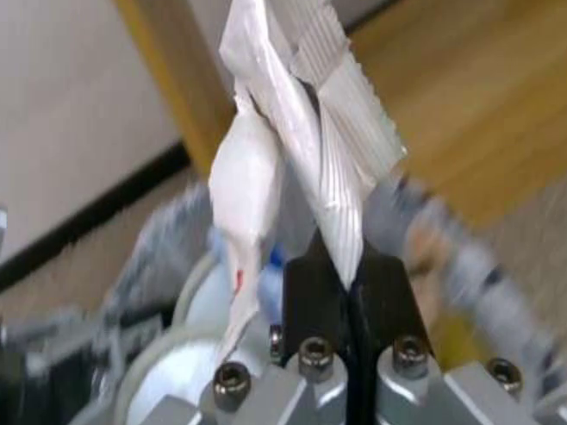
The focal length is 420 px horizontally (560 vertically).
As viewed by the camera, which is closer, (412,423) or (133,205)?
(412,423)

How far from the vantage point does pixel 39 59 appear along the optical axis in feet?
2.64

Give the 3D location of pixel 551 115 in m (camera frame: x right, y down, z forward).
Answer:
(0.340, -0.092, 0.516)

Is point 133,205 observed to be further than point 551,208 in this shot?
Yes

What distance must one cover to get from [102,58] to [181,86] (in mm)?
512

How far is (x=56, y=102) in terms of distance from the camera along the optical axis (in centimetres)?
84.4

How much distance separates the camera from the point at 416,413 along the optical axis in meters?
0.09

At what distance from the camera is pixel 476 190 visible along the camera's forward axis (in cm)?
51.4

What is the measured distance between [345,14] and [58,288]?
70.5cm

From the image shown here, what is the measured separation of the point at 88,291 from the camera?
750mm

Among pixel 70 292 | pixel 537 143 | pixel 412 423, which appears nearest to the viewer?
pixel 412 423

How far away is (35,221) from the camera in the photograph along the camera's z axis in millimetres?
946

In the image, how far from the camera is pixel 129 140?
2.990ft

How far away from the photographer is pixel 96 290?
74.5 cm

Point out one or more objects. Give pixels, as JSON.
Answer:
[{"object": "trash bin", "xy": [168, 353]}, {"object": "white wrapper", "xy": [297, 110]}]

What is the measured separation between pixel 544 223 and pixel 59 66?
2.782ft

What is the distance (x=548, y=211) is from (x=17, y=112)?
93.4 cm

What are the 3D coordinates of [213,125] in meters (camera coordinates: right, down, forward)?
(-0.078, -0.072, 0.469)
